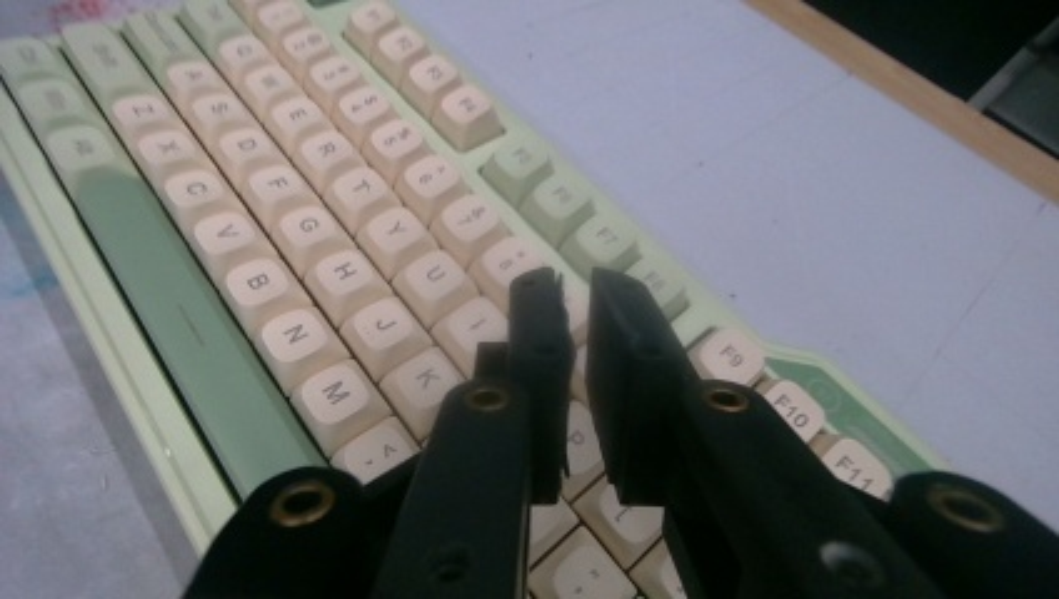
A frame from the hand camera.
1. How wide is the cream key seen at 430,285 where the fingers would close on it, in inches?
0.7
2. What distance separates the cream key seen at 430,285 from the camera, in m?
0.145
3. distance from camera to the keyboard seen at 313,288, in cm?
14.3
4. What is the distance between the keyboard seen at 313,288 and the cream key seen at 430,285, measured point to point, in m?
0.031
